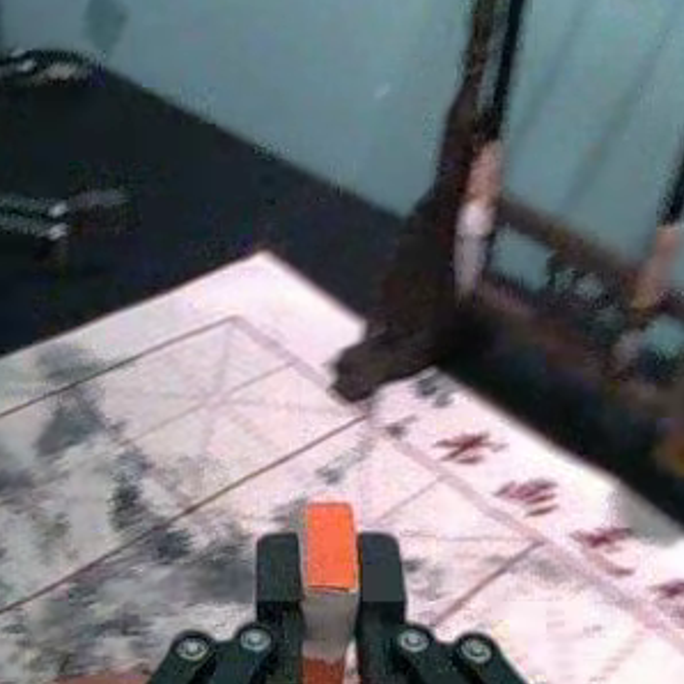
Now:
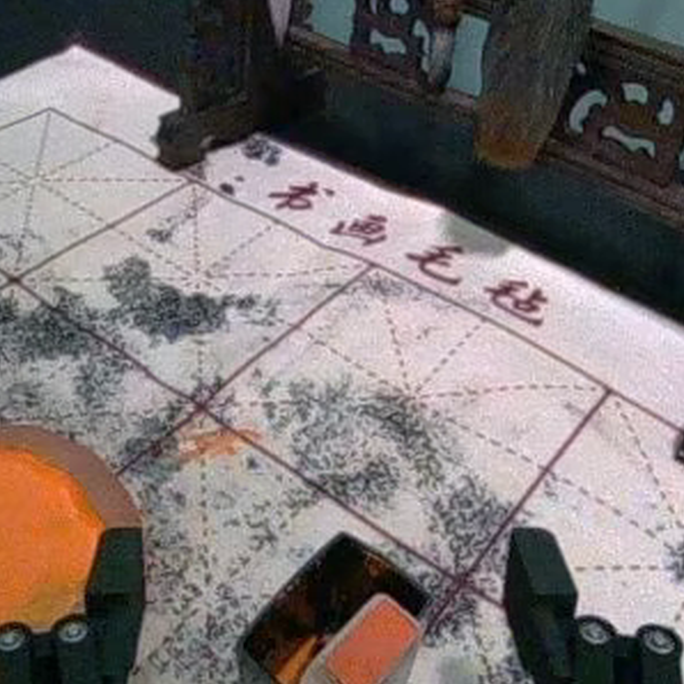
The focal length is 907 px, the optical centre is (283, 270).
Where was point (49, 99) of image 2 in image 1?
[234, 308]
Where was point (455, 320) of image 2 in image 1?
[622, 619]
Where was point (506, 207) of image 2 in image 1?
[681, 496]
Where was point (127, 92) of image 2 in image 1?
[306, 309]
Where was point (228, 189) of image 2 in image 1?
[398, 430]
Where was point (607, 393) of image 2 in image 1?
out of view
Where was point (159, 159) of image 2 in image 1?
[335, 387]
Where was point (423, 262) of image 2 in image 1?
[591, 544]
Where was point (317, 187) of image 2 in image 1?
[487, 439]
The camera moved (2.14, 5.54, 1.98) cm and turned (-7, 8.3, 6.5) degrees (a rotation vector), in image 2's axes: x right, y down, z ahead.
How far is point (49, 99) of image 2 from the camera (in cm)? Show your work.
Match in image 1: (234, 308)
Lens distortion: small
With the camera's turn undone = (234, 308) rotated by (7, -8.3, -6.5) degrees = (99, 210)
Shift in y = 210 − 99 = 111 px
Pixels from centre = 210 − 270 = -60 px
Depth = (focal length × move down − pixels from centre × move ahead) / shift = (907 × 5.54 − (-60) × 1.98) / 111 = (5024.78 − (-118.8)) / 111 = 5143.58 / 111 = 46.3 cm
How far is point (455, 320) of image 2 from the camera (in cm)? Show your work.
Match in image 1: (622, 619)
Lens distortion: small
With the camera's turn undone = (622, 619) rotated by (7, -8.3, -6.5) degrees = (498, 455)
Shift in y = 455 − 320 = 135 px
Pixels from centre = 455 − 270 = 185 px
Depth = (focal length × move down − pixels from centre × move ahead) / shift = (907 × 5.54 − 185 × 1.98) / 135 = (5024.78 − 366.3) / 135 = 4658.48 / 135 = 34.5 cm
